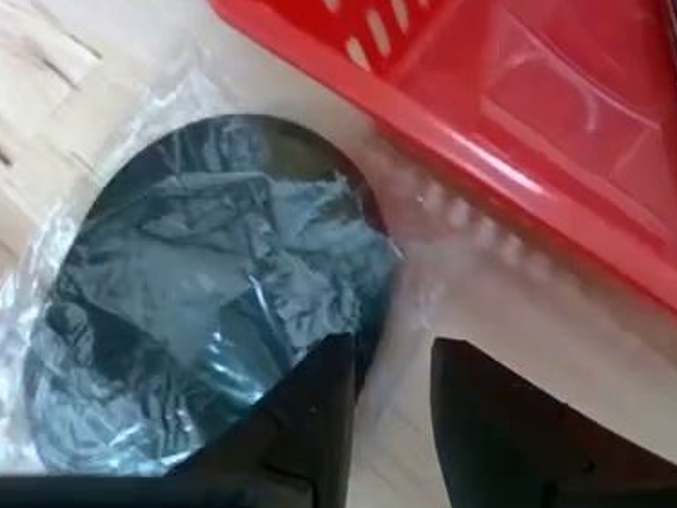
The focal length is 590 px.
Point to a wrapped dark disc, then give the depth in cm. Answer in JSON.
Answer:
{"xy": [200, 341], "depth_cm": 12.4}

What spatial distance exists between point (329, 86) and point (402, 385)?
0.068 m

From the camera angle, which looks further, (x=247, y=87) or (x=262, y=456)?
(x=247, y=87)

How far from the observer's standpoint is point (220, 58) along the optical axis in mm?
148

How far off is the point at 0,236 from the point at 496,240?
123 mm

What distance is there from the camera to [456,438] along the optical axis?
0.088 metres

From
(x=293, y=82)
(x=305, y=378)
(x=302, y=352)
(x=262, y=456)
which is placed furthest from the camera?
(x=293, y=82)

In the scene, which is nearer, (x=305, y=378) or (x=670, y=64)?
(x=305, y=378)

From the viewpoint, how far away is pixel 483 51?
0.132 metres

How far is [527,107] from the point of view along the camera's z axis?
0.421ft

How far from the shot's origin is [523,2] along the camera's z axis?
0.132 m

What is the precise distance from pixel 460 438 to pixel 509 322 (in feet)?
0.142

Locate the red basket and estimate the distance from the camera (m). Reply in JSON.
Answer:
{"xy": [554, 117], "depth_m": 0.127}

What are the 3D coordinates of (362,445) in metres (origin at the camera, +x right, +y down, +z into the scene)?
(0.005, 0.040, 0.124)

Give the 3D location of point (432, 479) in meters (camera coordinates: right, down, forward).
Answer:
(0.019, 0.046, 0.121)

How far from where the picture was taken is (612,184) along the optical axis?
0.123 meters

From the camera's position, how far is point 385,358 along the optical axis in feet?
0.412

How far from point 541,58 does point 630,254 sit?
72 mm

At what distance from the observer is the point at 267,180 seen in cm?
12.8
